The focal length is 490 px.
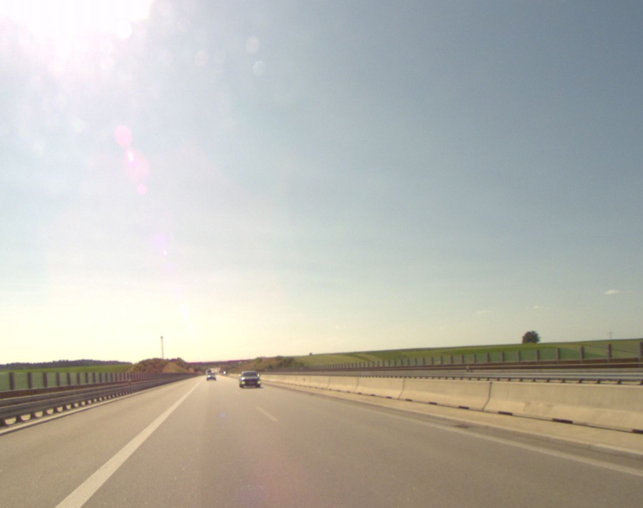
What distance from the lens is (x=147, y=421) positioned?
15.2m

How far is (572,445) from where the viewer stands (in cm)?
945

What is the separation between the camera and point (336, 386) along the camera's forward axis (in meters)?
29.6

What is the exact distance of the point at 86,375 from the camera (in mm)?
27890

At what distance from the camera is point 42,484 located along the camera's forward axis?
6225 millimetres

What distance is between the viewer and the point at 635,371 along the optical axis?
27881 millimetres

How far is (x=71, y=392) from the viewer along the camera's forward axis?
23407 mm

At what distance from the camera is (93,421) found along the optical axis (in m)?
15.3

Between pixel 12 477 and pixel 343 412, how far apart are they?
12597 millimetres

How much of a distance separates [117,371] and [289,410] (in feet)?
80.8

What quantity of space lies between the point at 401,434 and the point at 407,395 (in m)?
7.91

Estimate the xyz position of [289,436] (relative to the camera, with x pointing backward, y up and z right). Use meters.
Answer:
(-11.42, -4.35, -0.78)

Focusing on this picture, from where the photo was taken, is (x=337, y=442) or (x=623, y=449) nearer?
(x=623, y=449)

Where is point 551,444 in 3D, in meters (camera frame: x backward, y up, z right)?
(-9.75, -3.58, 4.17)

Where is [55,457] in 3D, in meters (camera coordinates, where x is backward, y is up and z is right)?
(-8.43, -3.93, -5.34)

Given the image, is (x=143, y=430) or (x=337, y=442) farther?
(x=143, y=430)

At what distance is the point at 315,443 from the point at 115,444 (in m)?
4.71

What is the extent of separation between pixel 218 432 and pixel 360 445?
4.22 metres

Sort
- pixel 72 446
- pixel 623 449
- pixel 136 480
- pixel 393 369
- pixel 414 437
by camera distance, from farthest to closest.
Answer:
pixel 393 369 → pixel 414 437 → pixel 72 446 → pixel 623 449 → pixel 136 480

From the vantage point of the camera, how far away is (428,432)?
12099 mm

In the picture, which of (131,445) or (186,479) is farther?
(131,445)

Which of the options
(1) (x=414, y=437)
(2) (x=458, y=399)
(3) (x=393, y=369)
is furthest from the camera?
(3) (x=393, y=369)

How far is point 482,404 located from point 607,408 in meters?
4.17
